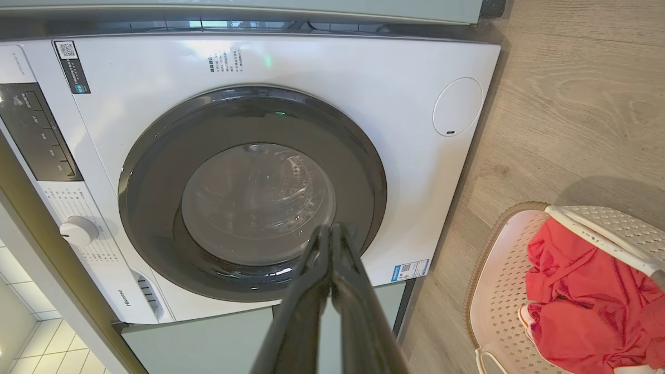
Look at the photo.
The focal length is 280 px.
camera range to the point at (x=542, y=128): 48cm
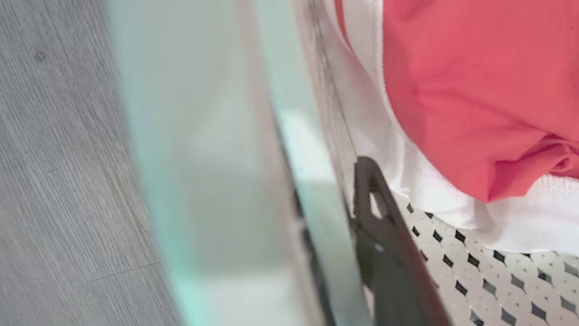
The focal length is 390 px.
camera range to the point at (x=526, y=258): 16cm
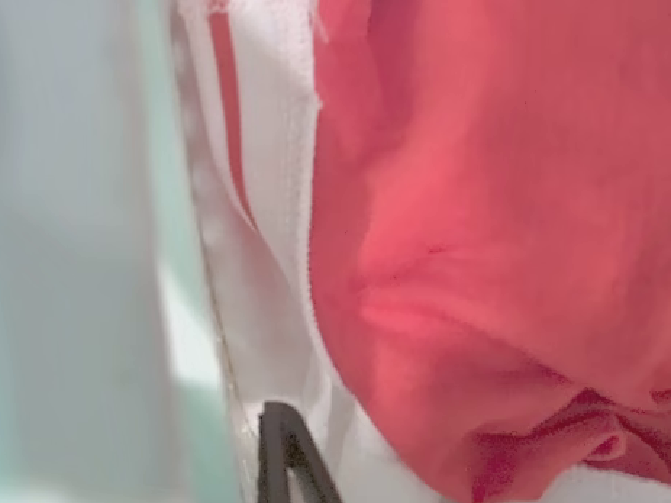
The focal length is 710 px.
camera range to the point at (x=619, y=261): 14cm
